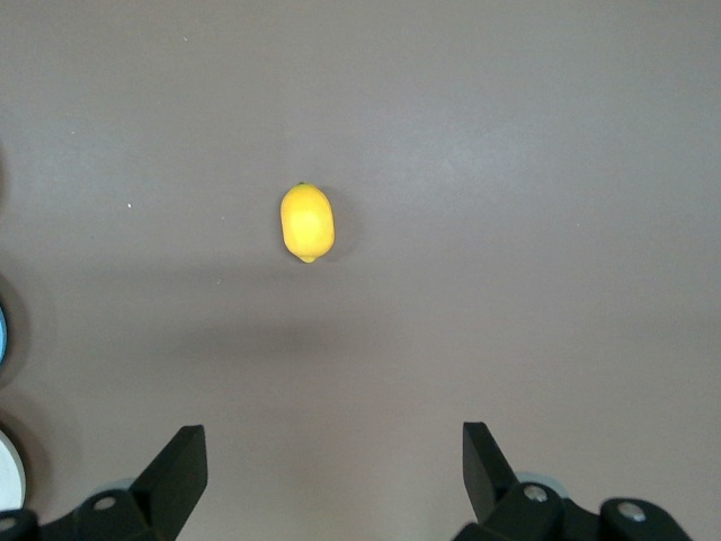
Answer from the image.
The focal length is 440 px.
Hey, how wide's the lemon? 2.3 inches
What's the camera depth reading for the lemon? 19.0 inches
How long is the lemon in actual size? 3.6 inches
